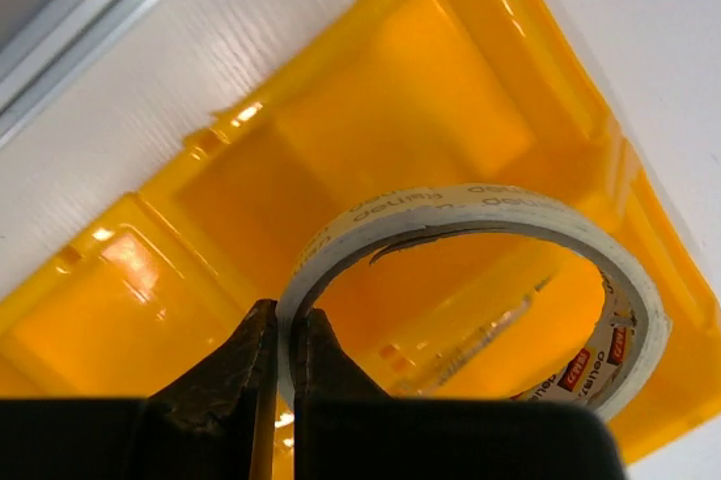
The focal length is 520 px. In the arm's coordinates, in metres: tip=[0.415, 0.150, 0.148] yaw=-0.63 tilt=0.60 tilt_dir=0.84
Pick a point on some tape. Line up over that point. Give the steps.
Tape: pixel (618, 359)
Spot straight below the gripper: (284, 220)
Gap right in the picture ≈ 0.087 m
Gap up in the picture ≈ -0.006 m
Picture right, in the arm's axes = (cos(yaw), sin(yaw)) = (cos(-0.63), sin(-0.63)) = (0.808, -0.589)
Picture up, in the arm's axes = (-sin(yaw), cos(yaw)) = (0.589, 0.808)
Move = gap right × picture right + gap up × picture up = 0.087 × (0.808, -0.589) + (-0.006) × (0.589, 0.808) = (0.067, -0.056) m
Goal = tip + move = (0.415, 0.150) + (0.067, -0.056) = (0.482, 0.094) m
Length of the move = √(0.067² + (-0.056)²) = 0.087 m
Lined up before the move (within 0.02 m)? 0.087 ≥ 0.02, so no
